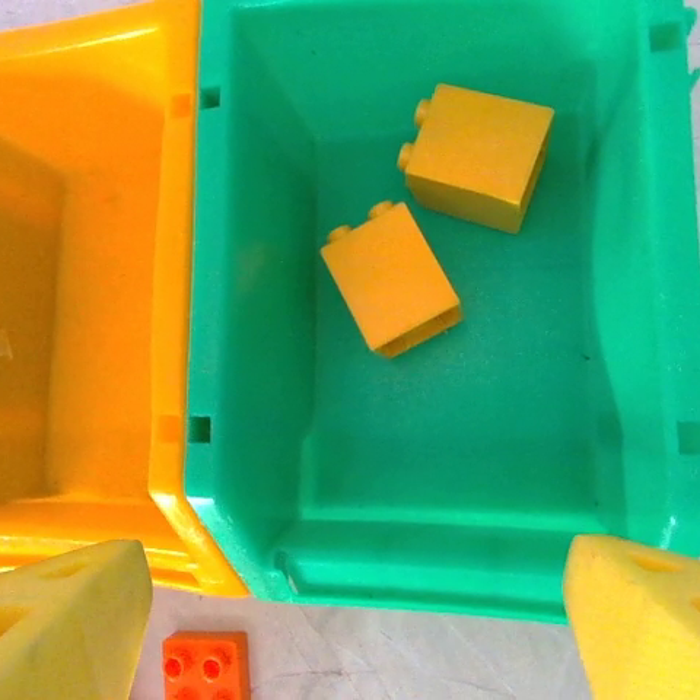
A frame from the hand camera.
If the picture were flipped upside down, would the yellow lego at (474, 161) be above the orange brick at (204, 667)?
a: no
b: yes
a

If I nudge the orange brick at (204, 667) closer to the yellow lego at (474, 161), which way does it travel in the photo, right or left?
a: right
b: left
a

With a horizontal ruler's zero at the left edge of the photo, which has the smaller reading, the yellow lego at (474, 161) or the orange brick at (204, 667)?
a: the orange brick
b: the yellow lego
a

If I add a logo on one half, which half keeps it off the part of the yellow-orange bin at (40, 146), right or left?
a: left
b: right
b

